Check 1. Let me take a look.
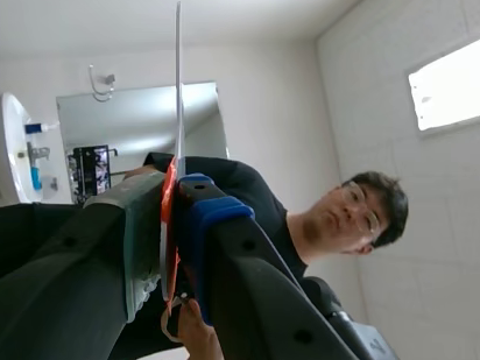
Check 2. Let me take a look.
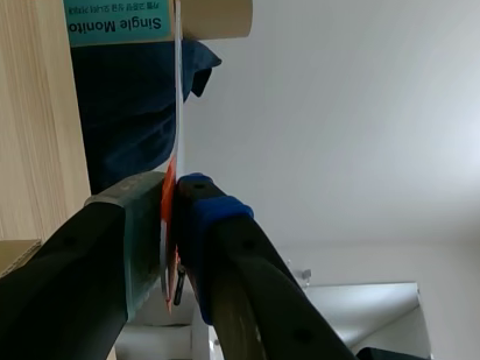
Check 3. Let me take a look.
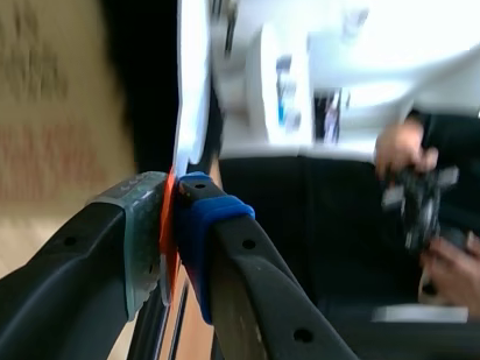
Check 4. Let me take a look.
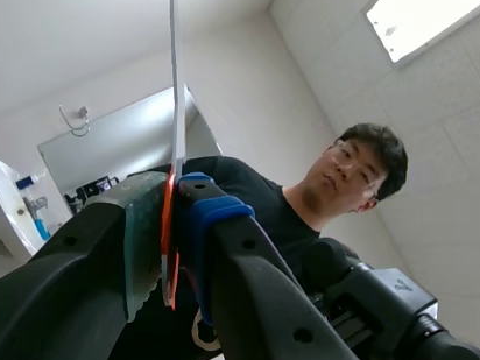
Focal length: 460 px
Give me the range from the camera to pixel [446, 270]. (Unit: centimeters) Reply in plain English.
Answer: About 244cm.
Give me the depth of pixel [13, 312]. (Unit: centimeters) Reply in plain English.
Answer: Pixel [13, 312] sits about 6cm away.
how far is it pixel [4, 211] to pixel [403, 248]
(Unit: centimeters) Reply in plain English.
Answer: roughly 215cm
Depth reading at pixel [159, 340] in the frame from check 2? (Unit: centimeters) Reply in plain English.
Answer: It's about 229cm away.
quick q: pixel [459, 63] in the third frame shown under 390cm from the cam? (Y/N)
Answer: Y
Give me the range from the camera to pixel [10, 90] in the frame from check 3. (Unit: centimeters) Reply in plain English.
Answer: Somewhere near 13cm.
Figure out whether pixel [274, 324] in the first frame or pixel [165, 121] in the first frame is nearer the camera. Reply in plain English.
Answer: The nearer one is pixel [274, 324] in the first frame.
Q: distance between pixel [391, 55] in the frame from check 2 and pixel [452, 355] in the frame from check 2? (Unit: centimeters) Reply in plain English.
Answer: ~176cm
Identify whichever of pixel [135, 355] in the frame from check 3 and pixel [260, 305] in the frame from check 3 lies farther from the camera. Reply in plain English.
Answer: Probably pixel [135, 355] in the frame from check 3.
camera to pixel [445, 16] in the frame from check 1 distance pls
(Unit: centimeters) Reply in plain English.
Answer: It's roughly 182cm from the lens.
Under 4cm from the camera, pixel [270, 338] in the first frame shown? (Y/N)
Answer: N
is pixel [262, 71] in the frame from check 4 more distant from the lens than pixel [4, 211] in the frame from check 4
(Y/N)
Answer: Y
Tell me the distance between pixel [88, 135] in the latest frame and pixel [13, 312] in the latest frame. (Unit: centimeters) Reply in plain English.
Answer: 261cm or so.
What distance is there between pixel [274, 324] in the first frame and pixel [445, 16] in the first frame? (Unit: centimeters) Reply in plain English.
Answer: I get 204cm.
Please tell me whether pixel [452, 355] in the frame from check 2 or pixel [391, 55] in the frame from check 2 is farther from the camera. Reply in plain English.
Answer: Looks like pixel [452, 355] in the frame from check 2.
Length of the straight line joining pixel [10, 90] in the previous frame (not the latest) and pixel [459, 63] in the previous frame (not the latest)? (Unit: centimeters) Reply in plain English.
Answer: Looks like 279cm.
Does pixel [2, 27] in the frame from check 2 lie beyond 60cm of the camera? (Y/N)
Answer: N
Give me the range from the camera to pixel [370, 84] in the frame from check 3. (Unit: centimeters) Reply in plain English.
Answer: Maybe 273cm.
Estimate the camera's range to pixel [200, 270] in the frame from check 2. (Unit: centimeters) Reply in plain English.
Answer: About 10cm from the camera.
